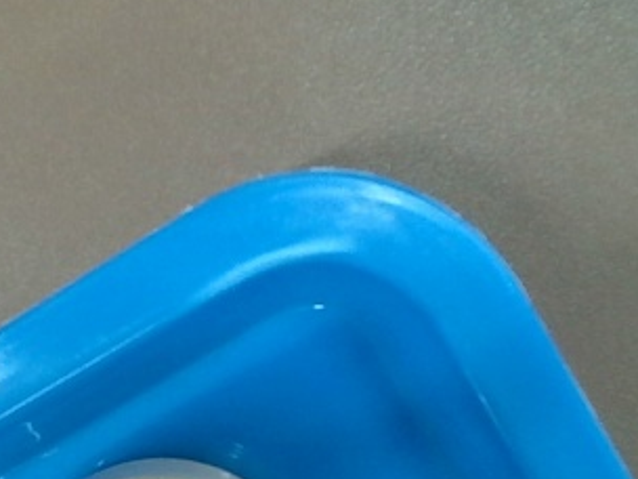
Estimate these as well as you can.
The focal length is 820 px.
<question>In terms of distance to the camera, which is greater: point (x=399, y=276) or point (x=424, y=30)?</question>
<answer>Point (x=424, y=30) is further away.</answer>
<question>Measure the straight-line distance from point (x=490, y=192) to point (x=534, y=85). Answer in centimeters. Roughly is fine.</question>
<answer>Roughly 2 cm.</answer>
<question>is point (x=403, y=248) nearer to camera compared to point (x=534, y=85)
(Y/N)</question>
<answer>Y</answer>
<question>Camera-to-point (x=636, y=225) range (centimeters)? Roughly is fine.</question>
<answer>Point (x=636, y=225) sits about 17 cm away.</answer>
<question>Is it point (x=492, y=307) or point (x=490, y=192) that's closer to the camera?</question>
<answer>Looks like point (x=492, y=307).</answer>
